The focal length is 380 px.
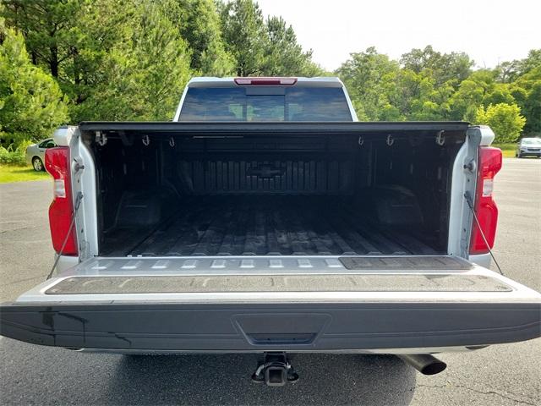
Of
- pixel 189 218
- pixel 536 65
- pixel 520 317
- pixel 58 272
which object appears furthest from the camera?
pixel 536 65

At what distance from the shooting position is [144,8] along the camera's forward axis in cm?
2245

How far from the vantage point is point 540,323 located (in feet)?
5.63

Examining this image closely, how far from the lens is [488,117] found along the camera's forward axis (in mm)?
48219

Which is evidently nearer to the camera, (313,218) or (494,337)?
(494,337)

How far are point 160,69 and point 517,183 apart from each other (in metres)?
19.1

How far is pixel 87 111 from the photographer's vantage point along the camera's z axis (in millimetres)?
19469

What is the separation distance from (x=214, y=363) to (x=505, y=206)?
9731 millimetres

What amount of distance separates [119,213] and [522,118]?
58399 millimetres

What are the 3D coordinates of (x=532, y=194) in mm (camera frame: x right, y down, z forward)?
(8315, -281, 12094)

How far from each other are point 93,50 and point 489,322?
2186 centimetres

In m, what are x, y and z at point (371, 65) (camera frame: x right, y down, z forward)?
(15.41, -20.95, 58.22)

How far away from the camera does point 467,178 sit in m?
2.28

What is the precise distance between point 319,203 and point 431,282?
7.78 feet

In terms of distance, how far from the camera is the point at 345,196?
423cm

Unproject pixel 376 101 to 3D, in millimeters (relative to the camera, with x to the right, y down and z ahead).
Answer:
(15345, -14734, 55219)

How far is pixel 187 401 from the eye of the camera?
2.39 meters

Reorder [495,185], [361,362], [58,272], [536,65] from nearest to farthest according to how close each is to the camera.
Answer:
[58,272] < [361,362] < [495,185] < [536,65]

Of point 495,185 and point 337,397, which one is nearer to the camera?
point 337,397

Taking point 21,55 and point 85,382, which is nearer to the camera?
point 85,382

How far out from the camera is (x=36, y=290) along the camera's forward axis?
1837mm

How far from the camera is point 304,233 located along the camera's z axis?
327cm

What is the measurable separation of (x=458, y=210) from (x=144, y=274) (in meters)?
1.89
